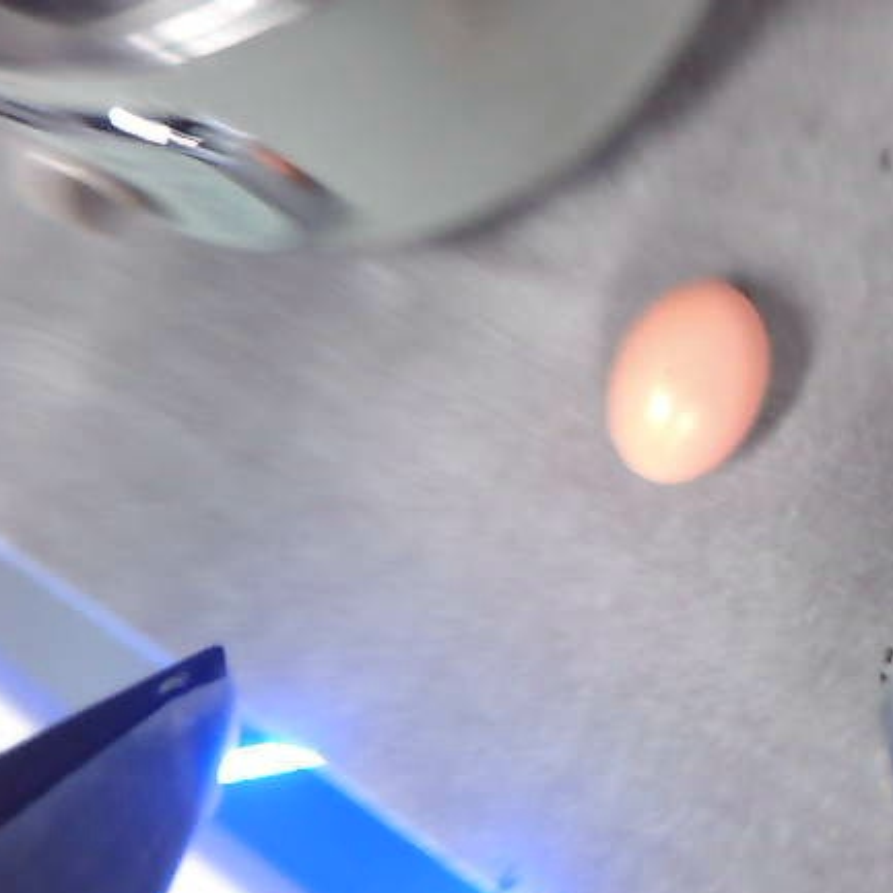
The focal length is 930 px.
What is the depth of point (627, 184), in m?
0.301
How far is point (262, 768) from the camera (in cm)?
9.3
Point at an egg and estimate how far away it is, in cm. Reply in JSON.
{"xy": [689, 380], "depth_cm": 25.5}
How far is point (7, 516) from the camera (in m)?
0.364
